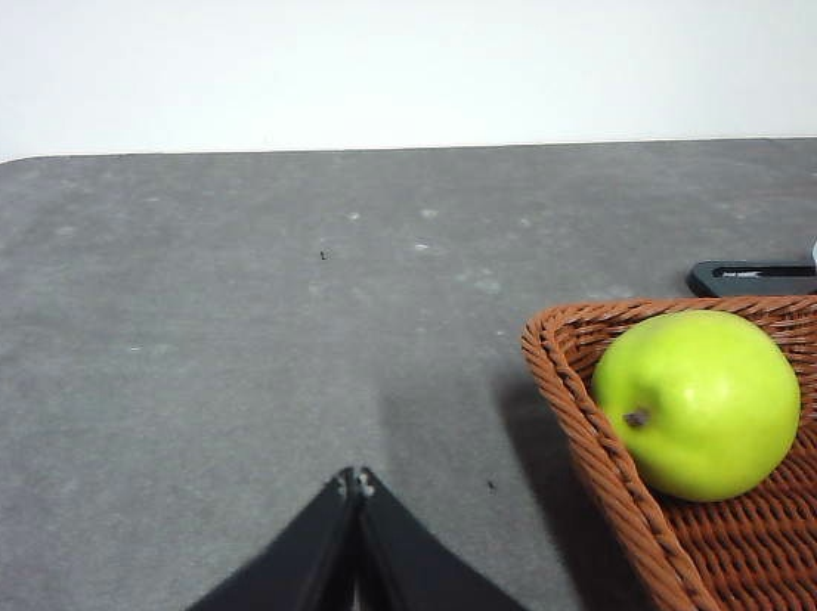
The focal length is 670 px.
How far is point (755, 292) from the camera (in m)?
0.45
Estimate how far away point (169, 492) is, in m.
0.30
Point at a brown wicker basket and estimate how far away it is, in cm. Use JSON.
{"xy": [736, 560], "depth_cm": 25.0}
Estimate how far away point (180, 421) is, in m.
0.35
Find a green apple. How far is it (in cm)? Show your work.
Position in the image: (696, 390)
Endpoints: (653, 317), (755, 485)
Apparent size = sqrt((755 - 653)^2 + (485 - 317)^2) = 197 px
True size ≈ 7.1 cm
Distance from the camera = focal length * true size / apparent size = 670 * 7.1 / 197 = 24.1 cm
